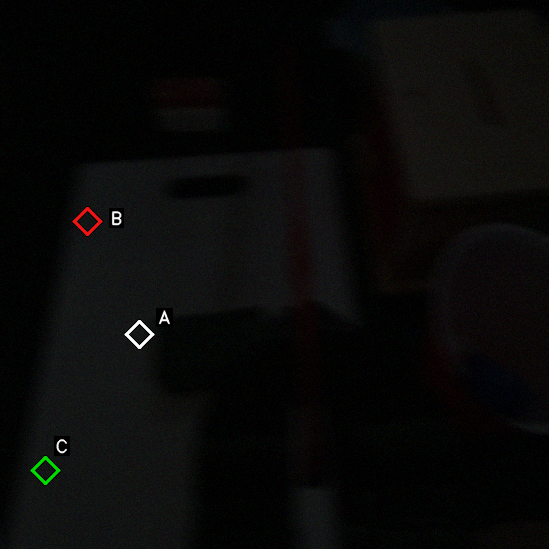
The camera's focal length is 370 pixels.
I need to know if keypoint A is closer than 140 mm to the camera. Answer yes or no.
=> no
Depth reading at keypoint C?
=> approximately 272 mm
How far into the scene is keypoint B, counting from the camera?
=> approximately 354 mm
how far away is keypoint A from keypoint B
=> approximately 107 mm
